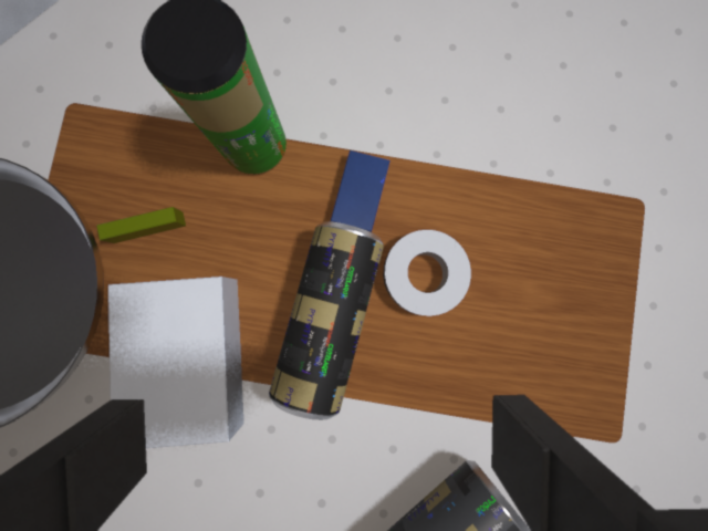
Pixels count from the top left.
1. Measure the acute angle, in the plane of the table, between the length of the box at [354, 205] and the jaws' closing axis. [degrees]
75 deg
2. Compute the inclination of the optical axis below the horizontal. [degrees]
85 deg
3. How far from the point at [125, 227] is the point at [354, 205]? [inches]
7.0 in
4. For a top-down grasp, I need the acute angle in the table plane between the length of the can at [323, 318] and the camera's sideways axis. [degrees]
75 deg
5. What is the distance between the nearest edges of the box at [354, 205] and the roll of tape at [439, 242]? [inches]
0.8 in
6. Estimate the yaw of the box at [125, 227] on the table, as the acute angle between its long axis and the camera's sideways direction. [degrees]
14 deg
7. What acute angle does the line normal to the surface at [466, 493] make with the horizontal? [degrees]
29 deg
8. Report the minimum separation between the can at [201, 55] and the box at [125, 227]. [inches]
2.2 in
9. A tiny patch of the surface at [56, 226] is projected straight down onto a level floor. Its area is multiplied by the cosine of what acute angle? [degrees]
0 deg
